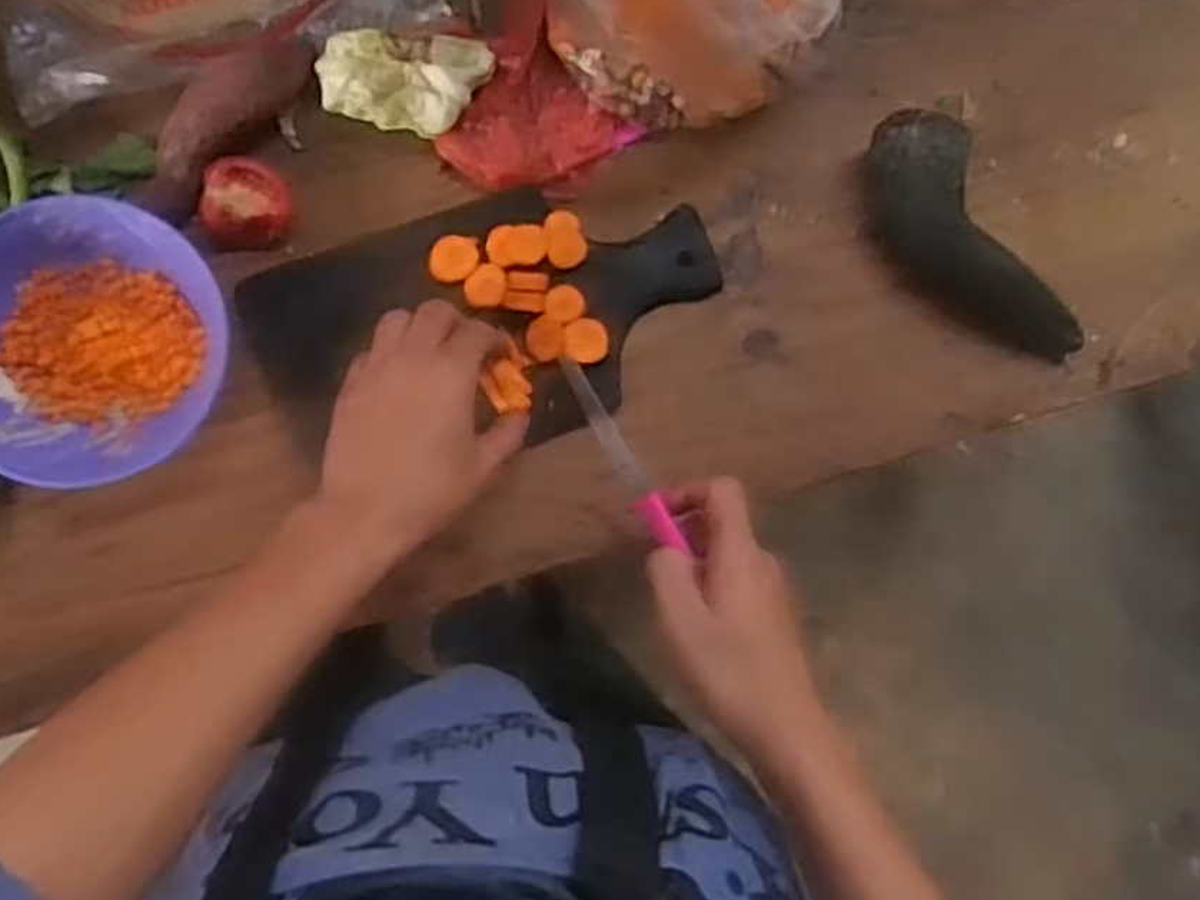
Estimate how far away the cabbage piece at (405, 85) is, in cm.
59.5
